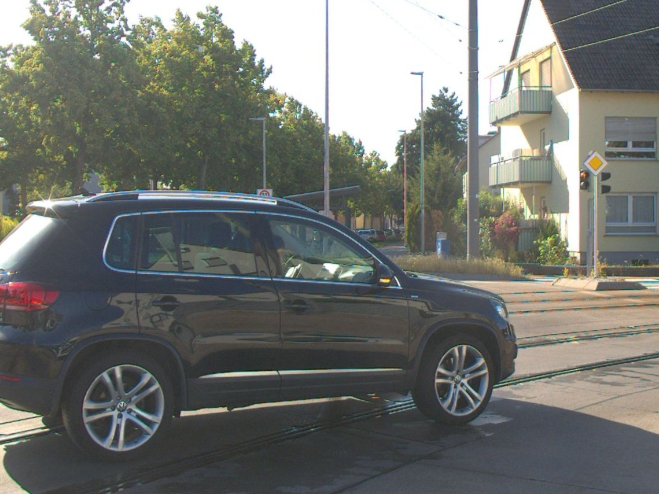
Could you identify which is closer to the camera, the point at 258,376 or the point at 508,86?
the point at 258,376

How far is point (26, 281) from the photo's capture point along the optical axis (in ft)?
18.8

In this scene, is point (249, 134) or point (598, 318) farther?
point (249, 134)

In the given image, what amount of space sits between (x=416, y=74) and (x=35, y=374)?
40.6 metres

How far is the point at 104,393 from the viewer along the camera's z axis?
5.92 meters

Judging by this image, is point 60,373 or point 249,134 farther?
point 249,134

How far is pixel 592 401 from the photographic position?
317 inches

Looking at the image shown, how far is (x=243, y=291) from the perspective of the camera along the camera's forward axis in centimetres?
644

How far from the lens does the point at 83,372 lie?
228 inches

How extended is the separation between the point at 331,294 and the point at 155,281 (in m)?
1.27

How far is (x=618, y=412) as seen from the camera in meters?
7.63

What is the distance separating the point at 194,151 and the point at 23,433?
4682 cm

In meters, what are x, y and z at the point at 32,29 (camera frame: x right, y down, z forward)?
(-13.97, -9.74, 44.14)

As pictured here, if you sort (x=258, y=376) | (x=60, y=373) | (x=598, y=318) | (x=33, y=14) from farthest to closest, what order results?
(x=33, y=14)
(x=598, y=318)
(x=258, y=376)
(x=60, y=373)

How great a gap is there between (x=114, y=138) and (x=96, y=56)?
3904 millimetres

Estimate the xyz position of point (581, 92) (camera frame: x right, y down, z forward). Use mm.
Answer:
(9597, -5611, 35118)

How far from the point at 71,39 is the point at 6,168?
65.0 feet

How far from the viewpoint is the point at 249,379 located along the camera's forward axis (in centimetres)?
633

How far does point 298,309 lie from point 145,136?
1675 inches

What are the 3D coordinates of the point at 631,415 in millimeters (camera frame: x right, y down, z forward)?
(2413, 1280, 7437)

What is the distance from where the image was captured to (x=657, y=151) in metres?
35.5

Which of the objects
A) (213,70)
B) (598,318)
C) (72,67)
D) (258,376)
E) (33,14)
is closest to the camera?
(258,376)

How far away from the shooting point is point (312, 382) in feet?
21.5
